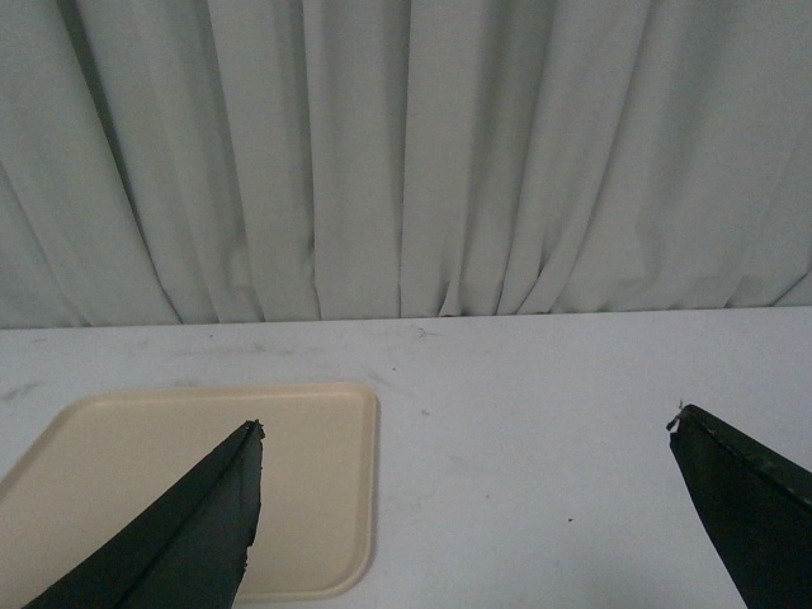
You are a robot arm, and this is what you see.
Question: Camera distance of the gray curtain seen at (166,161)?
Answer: About 50.7 centimeters from the camera.

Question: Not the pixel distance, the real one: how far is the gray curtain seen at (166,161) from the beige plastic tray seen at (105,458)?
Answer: Straight line: 29.0 centimeters.

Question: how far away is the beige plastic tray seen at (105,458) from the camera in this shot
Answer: The camera is 44.3 centimeters from the beige plastic tray seen at (105,458).

